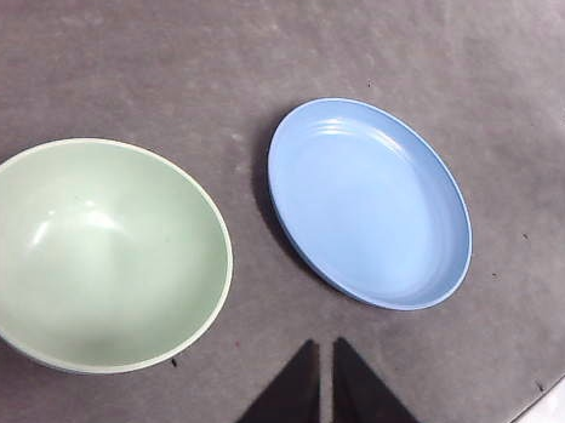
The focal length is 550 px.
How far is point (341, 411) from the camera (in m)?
0.10
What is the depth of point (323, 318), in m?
0.41
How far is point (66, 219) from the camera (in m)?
0.34
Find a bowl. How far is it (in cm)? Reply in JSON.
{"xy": [95, 247], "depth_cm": 34.1}
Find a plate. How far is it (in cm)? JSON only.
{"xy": [370, 205], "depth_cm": 48.0}
